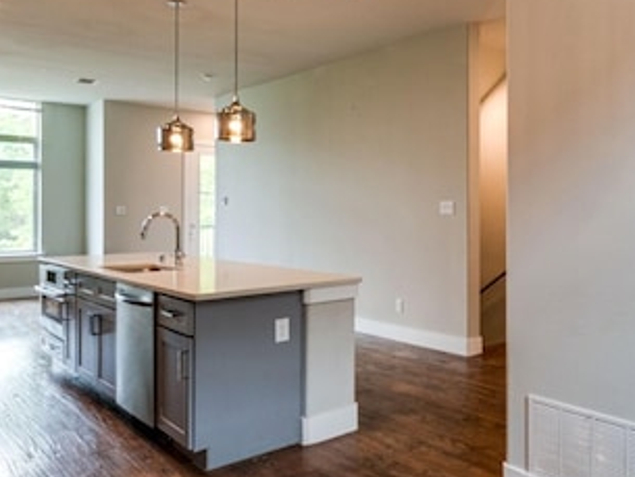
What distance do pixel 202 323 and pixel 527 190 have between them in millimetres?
1664

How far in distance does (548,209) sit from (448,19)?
3.09 metres

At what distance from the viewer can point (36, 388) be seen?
484 cm

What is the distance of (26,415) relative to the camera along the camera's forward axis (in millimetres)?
4222

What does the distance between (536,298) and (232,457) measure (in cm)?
175

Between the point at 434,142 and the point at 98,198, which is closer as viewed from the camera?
the point at 434,142

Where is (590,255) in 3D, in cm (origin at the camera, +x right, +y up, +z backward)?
(104, -7, -213)

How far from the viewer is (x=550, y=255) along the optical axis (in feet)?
7.52

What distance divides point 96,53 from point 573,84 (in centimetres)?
562

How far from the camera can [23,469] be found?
3.36 meters

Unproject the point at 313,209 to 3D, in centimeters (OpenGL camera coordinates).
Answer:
(1, 34, -689)

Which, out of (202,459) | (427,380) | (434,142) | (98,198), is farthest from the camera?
(98,198)

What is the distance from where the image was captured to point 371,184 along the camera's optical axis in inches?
237

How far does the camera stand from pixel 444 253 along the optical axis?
516 cm

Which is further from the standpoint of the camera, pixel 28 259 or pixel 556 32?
pixel 28 259

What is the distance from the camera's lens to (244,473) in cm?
307

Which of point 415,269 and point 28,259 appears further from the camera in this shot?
point 28,259

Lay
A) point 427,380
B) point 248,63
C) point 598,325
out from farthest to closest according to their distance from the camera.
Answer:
point 248,63, point 427,380, point 598,325

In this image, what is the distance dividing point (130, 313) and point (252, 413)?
0.99 metres

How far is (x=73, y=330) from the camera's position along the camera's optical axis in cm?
472

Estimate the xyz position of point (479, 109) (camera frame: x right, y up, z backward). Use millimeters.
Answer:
(1478, 1170, -5192)

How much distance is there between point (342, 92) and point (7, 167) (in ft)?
18.1

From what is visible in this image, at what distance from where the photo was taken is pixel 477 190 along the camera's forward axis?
4964 mm
